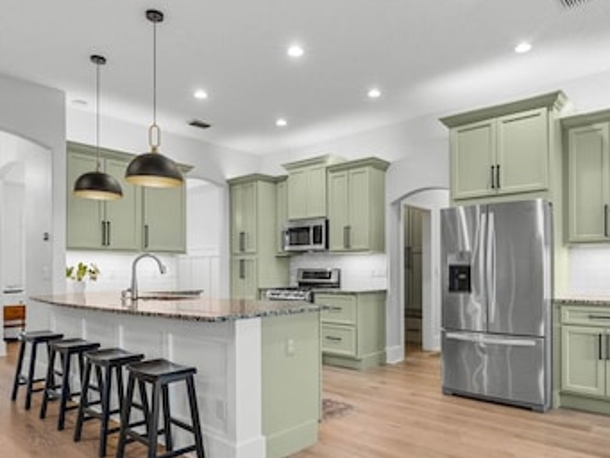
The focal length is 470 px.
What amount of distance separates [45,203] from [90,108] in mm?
1227

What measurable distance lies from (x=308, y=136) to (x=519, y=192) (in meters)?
3.40

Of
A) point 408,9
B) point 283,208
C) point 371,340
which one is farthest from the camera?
point 283,208

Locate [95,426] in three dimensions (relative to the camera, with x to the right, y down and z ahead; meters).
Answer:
(-1.59, 1.53, 3.61)

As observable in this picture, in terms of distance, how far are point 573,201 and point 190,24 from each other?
353 cm

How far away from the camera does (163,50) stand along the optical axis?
13.9ft

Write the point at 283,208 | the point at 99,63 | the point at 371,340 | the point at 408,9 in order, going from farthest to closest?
the point at 283,208, the point at 371,340, the point at 99,63, the point at 408,9

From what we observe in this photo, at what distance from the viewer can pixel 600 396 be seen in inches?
143

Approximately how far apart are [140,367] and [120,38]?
2687mm

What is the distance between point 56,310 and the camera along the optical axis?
4.67 m

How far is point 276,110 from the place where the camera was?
18.8 ft

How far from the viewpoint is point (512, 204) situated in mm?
4058

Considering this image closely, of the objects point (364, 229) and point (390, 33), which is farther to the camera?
point (364, 229)

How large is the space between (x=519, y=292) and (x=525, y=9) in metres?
2.19

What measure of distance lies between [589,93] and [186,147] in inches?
194

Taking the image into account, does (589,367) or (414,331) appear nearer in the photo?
(589,367)

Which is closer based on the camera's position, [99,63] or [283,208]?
[99,63]

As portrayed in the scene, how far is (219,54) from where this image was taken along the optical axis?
14.1 ft

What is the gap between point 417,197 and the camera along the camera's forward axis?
6.88m

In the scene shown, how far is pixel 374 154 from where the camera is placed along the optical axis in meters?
6.31

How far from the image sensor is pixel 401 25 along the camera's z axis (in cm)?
374

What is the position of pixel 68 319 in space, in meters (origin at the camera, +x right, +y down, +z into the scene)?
(-2.18, 0.86, 4.48)

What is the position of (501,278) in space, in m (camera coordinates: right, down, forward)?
(1.75, 0.44, 4.08)
